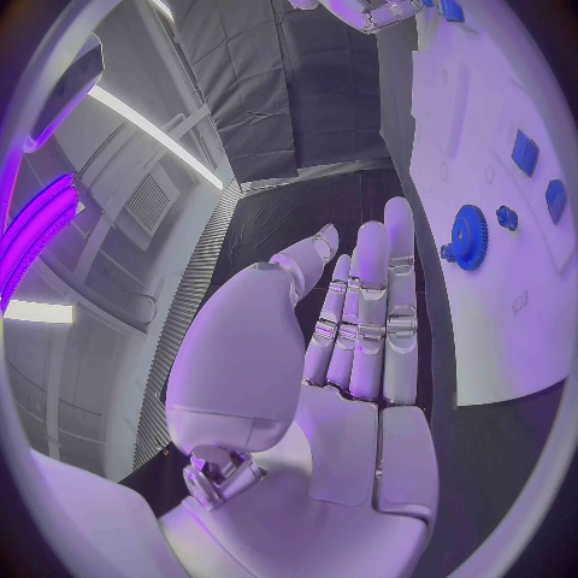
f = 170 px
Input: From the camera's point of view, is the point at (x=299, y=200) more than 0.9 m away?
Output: yes
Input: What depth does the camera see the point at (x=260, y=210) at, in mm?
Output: The depth is 1229 mm.
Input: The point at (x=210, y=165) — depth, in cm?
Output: Maybe 213.2 cm.
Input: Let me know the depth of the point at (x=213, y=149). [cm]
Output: That's 211.7 cm.
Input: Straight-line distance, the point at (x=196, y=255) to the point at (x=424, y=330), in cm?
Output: They're about 168.4 cm apart.
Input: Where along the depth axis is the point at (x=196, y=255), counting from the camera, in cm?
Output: 135.4 cm from the camera.
